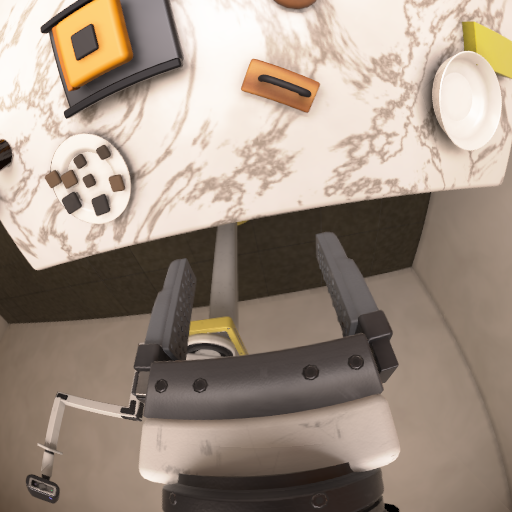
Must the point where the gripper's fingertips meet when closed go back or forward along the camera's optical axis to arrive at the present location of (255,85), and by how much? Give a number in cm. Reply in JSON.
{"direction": "forward", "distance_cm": 14.8}

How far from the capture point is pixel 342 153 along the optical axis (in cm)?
37.1

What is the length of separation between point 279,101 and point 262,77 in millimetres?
61

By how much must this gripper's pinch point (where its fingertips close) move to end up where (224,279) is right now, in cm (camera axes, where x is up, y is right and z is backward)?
(-8.3, -11.1, -73.5)

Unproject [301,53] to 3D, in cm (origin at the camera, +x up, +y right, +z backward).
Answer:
(29.3, 6.6, -26.3)

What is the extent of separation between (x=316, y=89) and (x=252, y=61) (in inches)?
3.86

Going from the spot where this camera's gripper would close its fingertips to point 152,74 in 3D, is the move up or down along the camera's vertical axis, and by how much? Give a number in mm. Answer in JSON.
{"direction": "up", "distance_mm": 239}

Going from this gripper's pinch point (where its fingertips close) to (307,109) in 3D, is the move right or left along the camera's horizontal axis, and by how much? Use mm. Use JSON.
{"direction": "right", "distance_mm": 76}

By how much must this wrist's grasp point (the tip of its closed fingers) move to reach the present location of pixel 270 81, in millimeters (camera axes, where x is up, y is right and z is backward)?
(208, 19, -108)

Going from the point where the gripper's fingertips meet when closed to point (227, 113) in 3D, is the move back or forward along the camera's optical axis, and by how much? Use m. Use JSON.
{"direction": "forward", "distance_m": 0.191}

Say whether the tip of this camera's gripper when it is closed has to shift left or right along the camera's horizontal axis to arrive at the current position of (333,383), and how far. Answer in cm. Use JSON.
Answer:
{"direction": "right", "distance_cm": 2.2}

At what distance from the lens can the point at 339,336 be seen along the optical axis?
1613mm

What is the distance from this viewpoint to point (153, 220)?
0.43 m

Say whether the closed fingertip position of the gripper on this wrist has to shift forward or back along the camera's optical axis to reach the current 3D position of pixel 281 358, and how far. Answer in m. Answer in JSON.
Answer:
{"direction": "back", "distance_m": 0.065}

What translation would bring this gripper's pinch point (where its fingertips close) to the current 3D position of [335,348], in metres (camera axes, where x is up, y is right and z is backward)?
(-0.026, 0.025, 0.066)

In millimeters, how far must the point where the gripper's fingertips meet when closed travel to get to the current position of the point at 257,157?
289

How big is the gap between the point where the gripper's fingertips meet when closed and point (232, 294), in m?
0.70

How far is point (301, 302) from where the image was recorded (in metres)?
1.91

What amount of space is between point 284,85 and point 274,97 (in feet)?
0.17

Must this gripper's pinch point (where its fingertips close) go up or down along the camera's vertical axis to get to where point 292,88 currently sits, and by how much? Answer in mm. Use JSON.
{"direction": "up", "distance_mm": 203}
